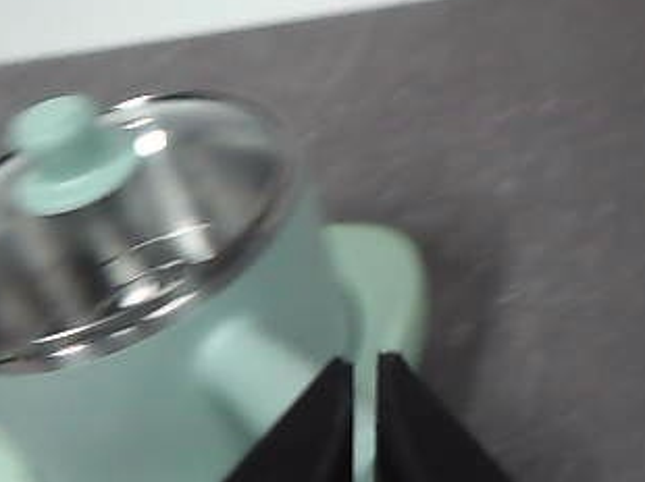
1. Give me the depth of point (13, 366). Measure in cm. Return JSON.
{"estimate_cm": 31.4}
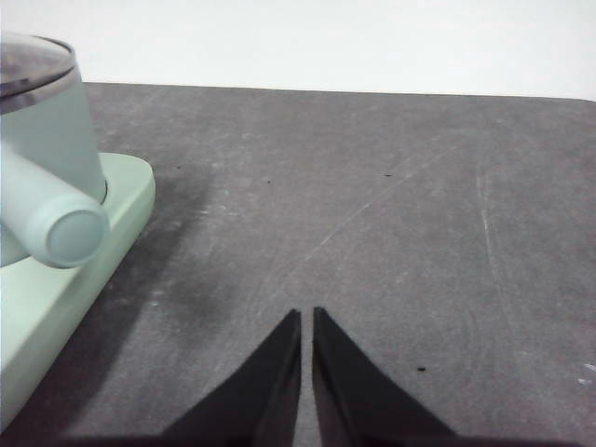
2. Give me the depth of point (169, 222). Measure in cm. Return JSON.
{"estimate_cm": 36.6}
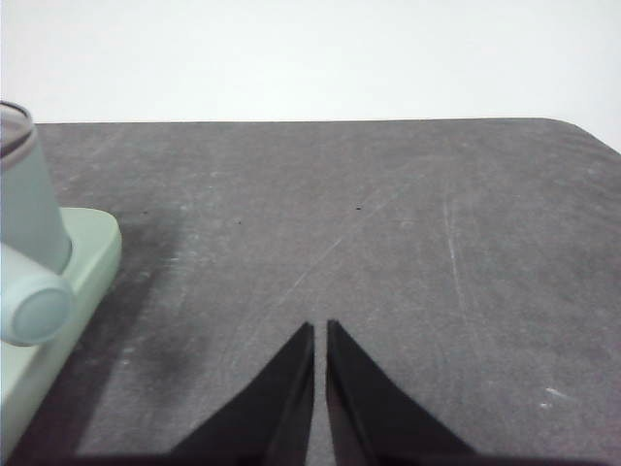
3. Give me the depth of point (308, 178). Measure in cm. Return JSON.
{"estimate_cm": 53.4}
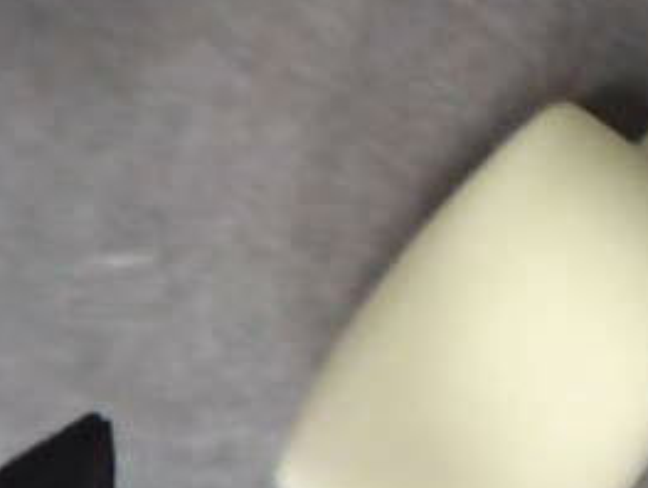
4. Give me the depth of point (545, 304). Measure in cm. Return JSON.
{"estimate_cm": 12.7}
